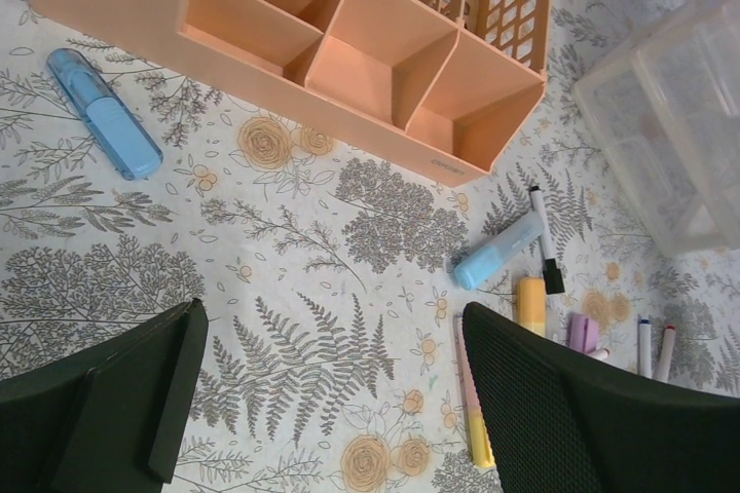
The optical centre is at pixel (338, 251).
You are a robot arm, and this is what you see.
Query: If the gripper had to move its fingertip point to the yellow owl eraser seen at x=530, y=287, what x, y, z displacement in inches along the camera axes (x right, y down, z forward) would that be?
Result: [6.7, 0.5, 9.3]
